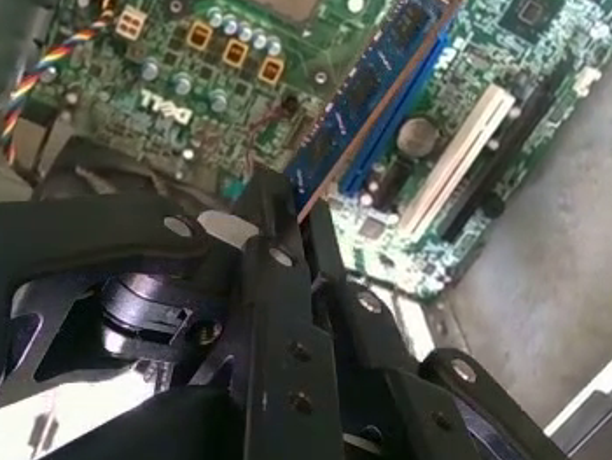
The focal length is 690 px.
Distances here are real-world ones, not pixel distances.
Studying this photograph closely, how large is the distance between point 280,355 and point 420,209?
0.275 meters

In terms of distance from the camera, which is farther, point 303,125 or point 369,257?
point 369,257

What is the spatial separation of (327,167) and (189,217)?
47mm

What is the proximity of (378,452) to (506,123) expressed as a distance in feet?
0.918

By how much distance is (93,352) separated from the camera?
0.343 feet

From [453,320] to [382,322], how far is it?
0.272m

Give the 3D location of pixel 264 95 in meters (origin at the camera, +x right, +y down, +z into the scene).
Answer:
(-0.020, -0.065, 0.335)

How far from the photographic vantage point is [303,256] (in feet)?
0.419

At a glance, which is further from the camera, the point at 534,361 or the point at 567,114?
the point at 567,114

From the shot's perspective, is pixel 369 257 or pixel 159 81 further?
pixel 369 257

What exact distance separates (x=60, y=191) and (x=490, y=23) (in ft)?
0.681

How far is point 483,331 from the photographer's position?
0.353 m

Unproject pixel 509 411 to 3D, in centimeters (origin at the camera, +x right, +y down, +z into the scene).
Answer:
(3.3, 2.9, 11.4)

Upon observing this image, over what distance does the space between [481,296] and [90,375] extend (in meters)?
0.292

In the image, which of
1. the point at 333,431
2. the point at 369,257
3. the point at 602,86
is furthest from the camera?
the point at 369,257

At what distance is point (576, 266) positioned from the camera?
0.311 metres

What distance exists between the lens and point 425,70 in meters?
0.327

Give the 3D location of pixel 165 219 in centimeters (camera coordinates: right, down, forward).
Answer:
(-2.3, -0.2, 11.2)

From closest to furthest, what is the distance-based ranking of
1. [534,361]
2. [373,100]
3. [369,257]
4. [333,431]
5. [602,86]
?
[333,431] → [373,100] → [534,361] → [602,86] → [369,257]

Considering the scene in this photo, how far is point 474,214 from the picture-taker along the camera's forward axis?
374mm

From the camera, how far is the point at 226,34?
0.319 metres

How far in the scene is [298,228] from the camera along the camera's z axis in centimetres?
14.0

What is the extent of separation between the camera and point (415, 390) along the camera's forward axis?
0.097 meters
